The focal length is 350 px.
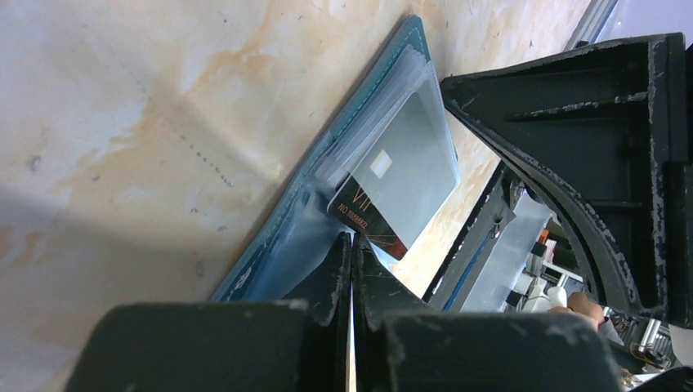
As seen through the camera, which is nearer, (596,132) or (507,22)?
(596,132)

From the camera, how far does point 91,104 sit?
6.7 centimetres

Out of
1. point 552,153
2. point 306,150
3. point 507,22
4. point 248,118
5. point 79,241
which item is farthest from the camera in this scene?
point 507,22

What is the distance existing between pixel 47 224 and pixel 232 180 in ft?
0.137

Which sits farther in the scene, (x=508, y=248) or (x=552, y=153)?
(x=508, y=248)

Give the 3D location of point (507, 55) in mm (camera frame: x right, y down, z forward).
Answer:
(103, -94, 234)

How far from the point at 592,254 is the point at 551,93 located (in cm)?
6.7

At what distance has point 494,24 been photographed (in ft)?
0.657

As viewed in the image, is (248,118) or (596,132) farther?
(596,132)

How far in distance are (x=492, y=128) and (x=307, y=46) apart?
9.2 cm

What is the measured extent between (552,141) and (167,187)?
14.1 cm

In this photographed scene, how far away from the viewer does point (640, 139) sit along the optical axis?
127mm

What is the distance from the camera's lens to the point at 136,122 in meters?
0.075

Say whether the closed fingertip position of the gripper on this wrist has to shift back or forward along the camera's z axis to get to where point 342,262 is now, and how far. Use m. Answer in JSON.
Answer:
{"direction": "back", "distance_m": 0.041}

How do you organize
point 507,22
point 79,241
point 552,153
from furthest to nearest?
point 507,22 > point 552,153 > point 79,241

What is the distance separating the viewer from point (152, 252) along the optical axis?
0.089 meters

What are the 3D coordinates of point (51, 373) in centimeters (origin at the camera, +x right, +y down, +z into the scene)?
(-7.0, 4.1, 8.1)

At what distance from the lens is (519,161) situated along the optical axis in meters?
0.148

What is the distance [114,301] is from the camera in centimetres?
8.6

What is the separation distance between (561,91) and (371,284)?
0.119m

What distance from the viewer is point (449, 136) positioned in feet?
0.576

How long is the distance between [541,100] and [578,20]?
11.62 inches

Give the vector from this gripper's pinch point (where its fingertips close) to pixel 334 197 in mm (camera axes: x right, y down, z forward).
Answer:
(-6, -19, -25)

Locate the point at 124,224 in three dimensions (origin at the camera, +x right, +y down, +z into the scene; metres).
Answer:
(-0.053, 0.007, 0.081)

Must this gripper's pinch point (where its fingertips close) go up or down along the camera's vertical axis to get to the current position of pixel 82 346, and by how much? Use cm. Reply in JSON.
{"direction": "down", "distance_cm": 1.7}

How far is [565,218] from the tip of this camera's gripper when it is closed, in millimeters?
92

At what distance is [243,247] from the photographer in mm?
113
